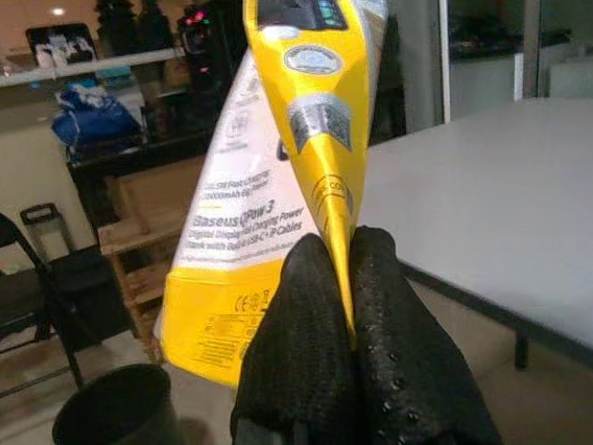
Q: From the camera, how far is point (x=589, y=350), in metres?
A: 0.247 m.
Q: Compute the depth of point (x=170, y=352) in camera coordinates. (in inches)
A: 5.9 in or so.
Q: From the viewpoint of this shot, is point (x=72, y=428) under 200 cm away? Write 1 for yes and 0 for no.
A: 1
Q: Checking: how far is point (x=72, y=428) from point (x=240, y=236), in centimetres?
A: roughly 99.5 cm
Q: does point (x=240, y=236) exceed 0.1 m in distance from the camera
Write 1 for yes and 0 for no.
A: 1
